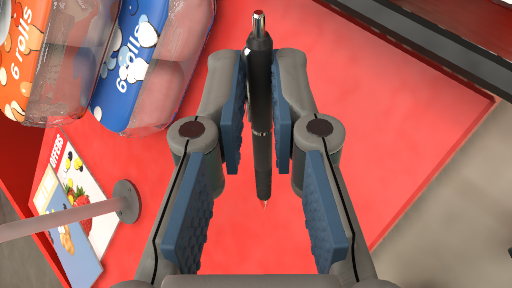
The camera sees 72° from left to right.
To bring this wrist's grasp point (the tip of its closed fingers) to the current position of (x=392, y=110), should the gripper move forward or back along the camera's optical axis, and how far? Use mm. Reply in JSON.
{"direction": "forward", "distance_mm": 209}

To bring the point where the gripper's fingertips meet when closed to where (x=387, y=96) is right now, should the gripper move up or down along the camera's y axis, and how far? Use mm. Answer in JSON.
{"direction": "up", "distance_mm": 28}

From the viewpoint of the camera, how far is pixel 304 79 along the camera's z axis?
122 mm

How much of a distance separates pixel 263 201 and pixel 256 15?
0.12 metres

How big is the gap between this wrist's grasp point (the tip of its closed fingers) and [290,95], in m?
0.02

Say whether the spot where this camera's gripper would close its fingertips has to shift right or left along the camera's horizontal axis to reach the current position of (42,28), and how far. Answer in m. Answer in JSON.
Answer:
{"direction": "left", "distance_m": 0.229}

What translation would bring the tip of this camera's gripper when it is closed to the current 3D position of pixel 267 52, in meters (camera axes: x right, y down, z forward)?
(0.004, -0.015, -0.007)

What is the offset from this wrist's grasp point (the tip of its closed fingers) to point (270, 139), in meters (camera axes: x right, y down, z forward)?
(0.006, 0.016, 0.035)

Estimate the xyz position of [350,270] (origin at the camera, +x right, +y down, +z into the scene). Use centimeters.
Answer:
(2.1, 2.8, 8.0)

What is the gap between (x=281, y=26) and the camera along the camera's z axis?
0.41 metres

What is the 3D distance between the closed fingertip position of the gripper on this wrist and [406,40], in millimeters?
164

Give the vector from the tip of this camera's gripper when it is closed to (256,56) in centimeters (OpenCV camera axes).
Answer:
(0.0, -1.4, -0.6)

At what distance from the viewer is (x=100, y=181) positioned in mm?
674

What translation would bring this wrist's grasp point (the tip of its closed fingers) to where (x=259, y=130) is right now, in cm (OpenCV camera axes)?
(0.1, 1.2, 2.7)

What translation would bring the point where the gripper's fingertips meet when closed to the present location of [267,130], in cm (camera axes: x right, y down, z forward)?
(0.5, 1.2, 2.8)

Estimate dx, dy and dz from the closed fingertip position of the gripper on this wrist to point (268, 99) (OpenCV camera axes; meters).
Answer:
(0.005, -0.001, 0.013)

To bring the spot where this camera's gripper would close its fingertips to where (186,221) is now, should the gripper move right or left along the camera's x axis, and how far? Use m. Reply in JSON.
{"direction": "left", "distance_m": 0.017}

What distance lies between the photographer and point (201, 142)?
9.9 cm
